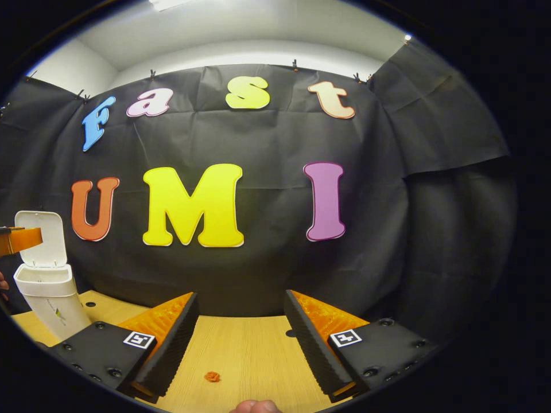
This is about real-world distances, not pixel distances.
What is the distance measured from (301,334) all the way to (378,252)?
667 mm

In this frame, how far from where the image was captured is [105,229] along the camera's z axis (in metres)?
0.467

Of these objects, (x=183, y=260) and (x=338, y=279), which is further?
(x=338, y=279)

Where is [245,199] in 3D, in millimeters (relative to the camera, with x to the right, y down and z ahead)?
(-93, -26, 576)

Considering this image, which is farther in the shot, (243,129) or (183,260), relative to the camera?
(243,129)

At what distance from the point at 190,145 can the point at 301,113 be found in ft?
1.529

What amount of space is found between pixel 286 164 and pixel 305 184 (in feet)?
0.327

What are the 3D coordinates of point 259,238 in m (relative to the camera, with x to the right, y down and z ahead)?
(-0.048, 0.117, 0.571)

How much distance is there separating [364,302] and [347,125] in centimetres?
84.1

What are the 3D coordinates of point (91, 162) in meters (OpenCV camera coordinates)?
(-0.772, -0.234, 0.462)

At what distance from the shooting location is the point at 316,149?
63.1 cm

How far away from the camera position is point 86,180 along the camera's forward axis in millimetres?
452

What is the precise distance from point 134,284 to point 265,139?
80.5 centimetres

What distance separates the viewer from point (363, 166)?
0.648 m

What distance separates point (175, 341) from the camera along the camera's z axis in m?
0.062

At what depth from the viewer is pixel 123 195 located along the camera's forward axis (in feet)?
1.644

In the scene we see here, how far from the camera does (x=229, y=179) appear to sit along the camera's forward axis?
576mm

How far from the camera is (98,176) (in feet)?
1.540

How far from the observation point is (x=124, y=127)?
515 millimetres

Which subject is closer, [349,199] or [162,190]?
[162,190]

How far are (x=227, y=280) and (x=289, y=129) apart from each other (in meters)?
0.659
